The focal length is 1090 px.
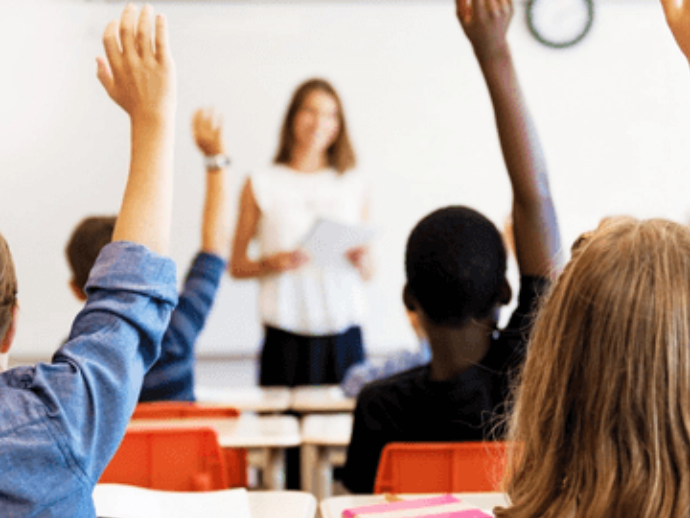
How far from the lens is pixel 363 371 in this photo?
322 centimetres

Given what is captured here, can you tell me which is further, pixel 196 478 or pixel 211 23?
pixel 211 23

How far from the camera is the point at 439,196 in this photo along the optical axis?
496 cm

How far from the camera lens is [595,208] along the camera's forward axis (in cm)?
501

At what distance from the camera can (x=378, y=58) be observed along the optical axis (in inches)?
195

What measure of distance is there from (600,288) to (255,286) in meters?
4.01

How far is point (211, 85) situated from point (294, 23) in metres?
0.46

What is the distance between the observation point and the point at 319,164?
14.1ft

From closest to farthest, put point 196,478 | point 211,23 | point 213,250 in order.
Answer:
point 196,478 < point 213,250 < point 211,23

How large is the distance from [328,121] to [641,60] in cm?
166

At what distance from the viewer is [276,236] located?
4197 mm

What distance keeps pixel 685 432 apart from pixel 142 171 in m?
0.73

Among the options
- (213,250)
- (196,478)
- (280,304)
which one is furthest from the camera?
(280,304)

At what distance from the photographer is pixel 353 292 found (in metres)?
4.20

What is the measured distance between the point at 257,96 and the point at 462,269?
10.2 feet

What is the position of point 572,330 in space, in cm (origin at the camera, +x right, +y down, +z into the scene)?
(21, 7, 101)

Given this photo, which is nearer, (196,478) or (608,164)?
(196,478)

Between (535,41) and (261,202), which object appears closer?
(261,202)

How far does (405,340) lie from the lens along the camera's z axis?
197 inches

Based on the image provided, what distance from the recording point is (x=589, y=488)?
984 millimetres

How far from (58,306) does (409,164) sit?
1672 mm

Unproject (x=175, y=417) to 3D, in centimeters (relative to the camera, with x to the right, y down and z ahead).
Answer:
(-40, 37, 263)

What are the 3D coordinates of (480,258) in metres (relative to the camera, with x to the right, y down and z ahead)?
(0.25, 0.00, 2.00)
